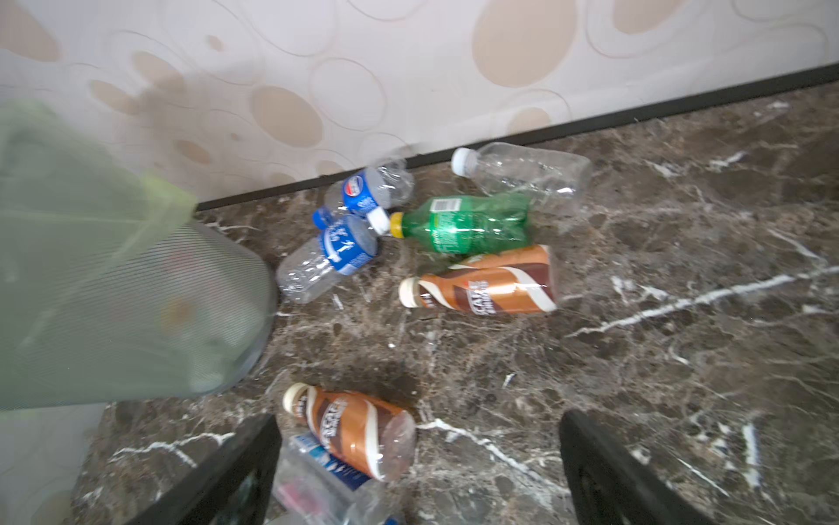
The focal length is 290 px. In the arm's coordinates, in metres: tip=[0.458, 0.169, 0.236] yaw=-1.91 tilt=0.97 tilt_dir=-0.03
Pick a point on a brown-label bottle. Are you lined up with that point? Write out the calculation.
Brown-label bottle: at (505, 283)
Where the gripper would land, going straight down: (509, 412)
Error right in the image: about 0.018 m
Error up in the image: about 0.099 m
Image right, in the arm's axes = (cos(yaw), sin(yaw)) = (cos(-1.91), sin(-1.91)) = (-0.333, -0.943)
Image up, in the arm's axes = (-sin(yaw), cos(yaw)) = (0.943, -0.333)
Move = error right * image right + error up * image up = 0.018 * (-0.333, -0.943) + 0.099 * (0.943, -0.333) = (0.087, -0.050) m
Goal = tip + move = (0.458, 0.169) + (0.087, -0.050) = (0.545, 0.119) m
Distance to move = sqrt(0.087^2 + (-0.050)^2) = 0.100 m
Lined up (within 0.02 m)? 0.100 >= 0.02, so no
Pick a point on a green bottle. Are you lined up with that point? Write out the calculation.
Green bottle: at (467, 225)
Where the gripper would land, going straight down: (509, 412)
Error right in the image: about -0.013 m
Error up in the image: about 0.165 m
Image right, in the arm's axes = (cos(yaw), sin(yaw)) = (cos(-1.91), sin(-1.91)) = (-0.333, -0.943)
Image up, in the arm's axes = (-sin(yaw), cos(yaw)) = (0.943, -0.333)
Move = error right * image right + error up * image up = -0.013 * (-0.333, -0.943) + 0.165 * (0.943, -0.333) = (0.160, -0.043) m
Goal = tip + move = (0.458, 0.169) + (0.160, -0.043) = (0.618, 0.126) m
Distance to move = sqrt(0.160^2 + (-0.043)^2) = 0.166 m
Lined up (within 0.02 m)? 0.166 >= 0.02, so no
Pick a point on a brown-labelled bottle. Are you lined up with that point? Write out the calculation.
Brown-labelled bottle: at (365, 431)
Where the gripper would land, going straight down: (509, 412)
Error right in the image: about -0.117 m
Error up in the image: about -0.013 m
Image right, in the arm's axes = (cos(yaw), sin(yaw)) = (cos(-1.91), sin(-1.91)) = (-0.333, -0.943)
Image up, in the arm's axes = (-sin(yaw), cos(yaw)) = (0.943, -0.333)
Move = error right * image right + error up * image up = -0.117 * (-0.333, -0.943) + (-0.013) * (0.943, -0.333) = (0.027, 0.115) m
Goal = tip + move = (0.458, 0.169) + (0.027, 0.115) = (0.485, 0.284) m
Distance to move = sqrt(0.027^2 + 0.115^2) = 0.118 m
Lined up (within 0.02 m)? 0.118 >= 0.02, so no
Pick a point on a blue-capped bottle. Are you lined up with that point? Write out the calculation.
Blue-capped bottle: at (374, 190)
Where the gripper would land, going straight down: (509, 412)
Error right in the image: about -0.129 m
Error up in the image: about 0.242 m
Image right, in the arm's axes = (cos(yaw), sin(yaw)) = (cos(-1.91), sin(-1.91)) = (-0.333, -0.943)
Image up, in the arm's axes = (-sin(yaw), cos(yaw)) = (0.943, -0.333)
Move = error right * image right + error up * image up = -0.129 * (-0.333, -0.943) + 0.242 * (0.943, -0.333) = (0.271, 0.041) m
Goal = tip + move = (0.458, 0.169) + (0.271, 0.041) = (0.729, 0.210) m
Distance to move = sqrt(0.271^2 + 0.041^2) = 0.274 m
Lined up (within 0.02 m)? 0.274 >= 0.02, so no
